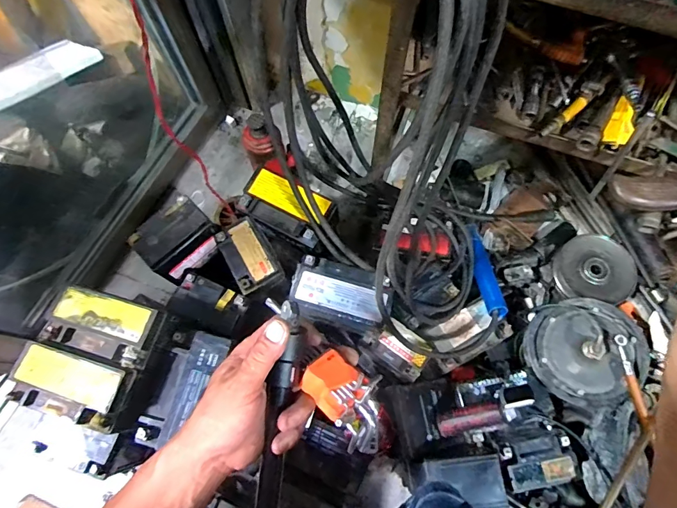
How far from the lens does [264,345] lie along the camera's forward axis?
350 mm

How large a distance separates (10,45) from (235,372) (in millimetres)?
877

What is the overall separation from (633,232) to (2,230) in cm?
117.5

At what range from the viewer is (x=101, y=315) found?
49.4cm

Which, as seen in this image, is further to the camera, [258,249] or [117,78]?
[117,78]

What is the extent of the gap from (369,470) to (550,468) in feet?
0.98

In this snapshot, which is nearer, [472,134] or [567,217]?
[567,217]

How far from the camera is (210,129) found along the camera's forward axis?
97.1 centimetres

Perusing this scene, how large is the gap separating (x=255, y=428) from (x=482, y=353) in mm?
519

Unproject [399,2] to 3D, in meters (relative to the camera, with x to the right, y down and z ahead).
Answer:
(0.061, -0.250, 0.406)

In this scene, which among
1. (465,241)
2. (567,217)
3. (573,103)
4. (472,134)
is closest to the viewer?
(573,103)

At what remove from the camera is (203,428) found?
1.098 feet

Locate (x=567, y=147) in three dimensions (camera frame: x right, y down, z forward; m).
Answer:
(0.304, -0.141, 0.542)

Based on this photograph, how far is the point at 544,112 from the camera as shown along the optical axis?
0.56 meters

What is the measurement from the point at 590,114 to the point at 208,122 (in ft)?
2.52

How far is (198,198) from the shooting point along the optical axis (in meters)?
0.91

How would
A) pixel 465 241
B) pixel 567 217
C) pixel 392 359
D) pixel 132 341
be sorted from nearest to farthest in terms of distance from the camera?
pixel 132 341 < pixel 392 359 < pixel 465 241 < pixel 567 217

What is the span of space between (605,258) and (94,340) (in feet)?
2.77

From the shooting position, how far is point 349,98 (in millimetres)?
966

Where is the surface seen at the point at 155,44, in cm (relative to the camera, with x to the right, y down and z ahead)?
(-34.7, -39.8, 77.5)

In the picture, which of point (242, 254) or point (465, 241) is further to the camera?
point (465, 241)

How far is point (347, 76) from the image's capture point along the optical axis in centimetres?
91.3

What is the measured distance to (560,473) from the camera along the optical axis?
607 mm
